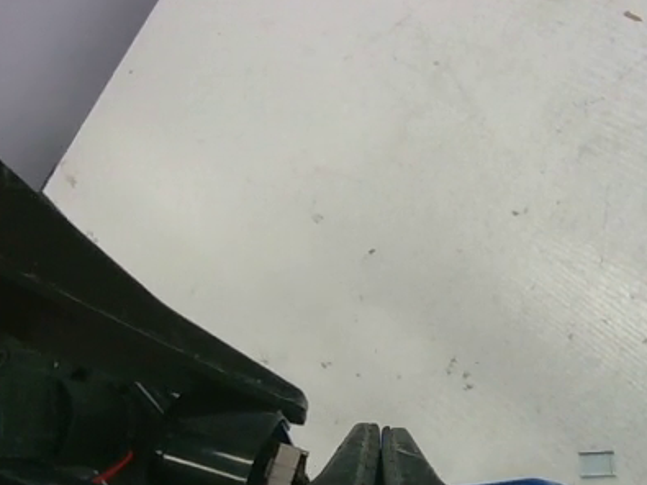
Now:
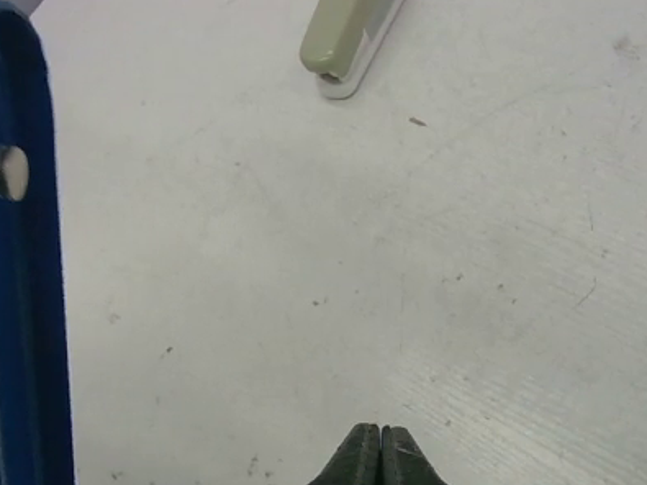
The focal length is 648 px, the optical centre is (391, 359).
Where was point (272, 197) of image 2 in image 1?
[472, 99]
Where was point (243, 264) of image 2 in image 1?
[442, 170]
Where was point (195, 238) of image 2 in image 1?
[394, 141]
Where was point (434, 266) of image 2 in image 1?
[642, 179]
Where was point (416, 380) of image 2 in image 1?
[615, 296]
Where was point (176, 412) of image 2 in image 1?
[378, 310]
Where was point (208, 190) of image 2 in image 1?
[407, 91]
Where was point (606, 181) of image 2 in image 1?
out of view
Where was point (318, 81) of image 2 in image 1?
out of view
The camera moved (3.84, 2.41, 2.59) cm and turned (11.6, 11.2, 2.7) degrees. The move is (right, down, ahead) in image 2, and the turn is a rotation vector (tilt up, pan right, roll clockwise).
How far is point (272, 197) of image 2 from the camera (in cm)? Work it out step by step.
Match in image 1: (472, 99)
Lens distortion: small
Without the rotation = (472, 99) rotated by (-11.6, -11.2, -2.7) degrees = (335, 242)
Shift in x = 335 - 272 = 63 px
Pixels from centre = 335 - 391 = -56 px
Depth = (focal length * move right - pixels from centre * move ahead) / shift = (648 * 3.84 - (-56) * 2.59) / 63 = (2488.32 - (-145.04)) / 63 = 2633.36 / 63 = 41.8 cm
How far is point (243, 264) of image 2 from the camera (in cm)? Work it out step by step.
Match in image 1: (442, 170)
Lens distortion: small
Without the rotation = (442, 170) rotated by (-11.6, -11.2, -2.7) degrees = (309, 307)
Shift in x = 309 - 243 = 66 px
Pixels from centre = 309 - 391 = -82 px
Depth = (focal length * move right - pixels from centre * move ahead) / shift = (648 * 3.84 - (-82) * 2.59) / 66 = (2488.32 - (-212.38)) / 66 = 2700.7 / 66 = 40.9 cm
